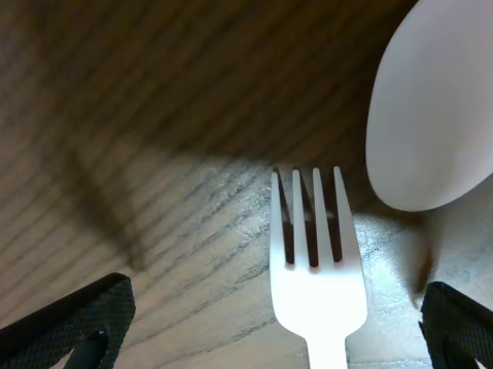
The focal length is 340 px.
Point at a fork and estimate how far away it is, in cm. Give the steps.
Location: (317, 293)
Edge pixels: (270, 274), (361, 264)
Size in pixels = √((361 − 270)² + (274 − 264)²) = 92 px
Real size ≈ 2.5 cm
Depth = focal length × real size / size in pixels = 340 × 2.5 / 92 = 9.2 cm
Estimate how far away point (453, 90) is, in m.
0.06
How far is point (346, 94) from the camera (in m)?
0.07
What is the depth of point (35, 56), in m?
0.08
